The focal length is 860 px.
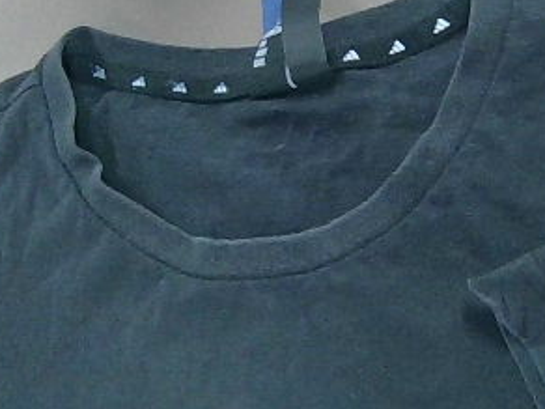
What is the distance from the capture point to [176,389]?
0.339 meters

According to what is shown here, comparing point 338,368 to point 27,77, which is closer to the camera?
point 338,368

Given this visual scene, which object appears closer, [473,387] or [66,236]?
[473,387]

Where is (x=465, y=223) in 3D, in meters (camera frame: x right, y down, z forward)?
(0.071, 0.007, 0.314)

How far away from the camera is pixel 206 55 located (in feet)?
1.214

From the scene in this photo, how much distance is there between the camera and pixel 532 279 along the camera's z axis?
28.2 cm

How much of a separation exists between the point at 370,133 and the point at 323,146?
20mm

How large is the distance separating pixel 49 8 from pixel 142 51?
0.062 meters

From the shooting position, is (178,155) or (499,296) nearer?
(499,296)

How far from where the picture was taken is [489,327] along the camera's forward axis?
303 mm

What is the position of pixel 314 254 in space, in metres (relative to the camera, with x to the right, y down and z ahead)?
(0.016, 0.019, 0.330)

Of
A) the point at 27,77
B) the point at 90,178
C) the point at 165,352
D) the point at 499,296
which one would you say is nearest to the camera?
the point at 499,296

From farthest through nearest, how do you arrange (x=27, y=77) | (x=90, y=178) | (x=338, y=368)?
1. (x=27, y=77)
2. (x=90, y=178)
3. (x=338, y=368)

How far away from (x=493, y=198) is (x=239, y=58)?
0.401 ft

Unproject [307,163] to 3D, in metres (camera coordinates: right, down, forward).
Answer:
(0.014, -0.016, 0.343)

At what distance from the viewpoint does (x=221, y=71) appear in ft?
1.198

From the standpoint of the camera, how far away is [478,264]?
31.0cm

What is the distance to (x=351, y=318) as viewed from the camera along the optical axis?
32.1 centimetres

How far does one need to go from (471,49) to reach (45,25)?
0.202 meters

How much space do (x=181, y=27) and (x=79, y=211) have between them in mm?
92

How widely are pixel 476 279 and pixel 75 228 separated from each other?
0.568 ft

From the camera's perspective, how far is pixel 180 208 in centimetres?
35.7

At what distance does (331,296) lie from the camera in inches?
12.78
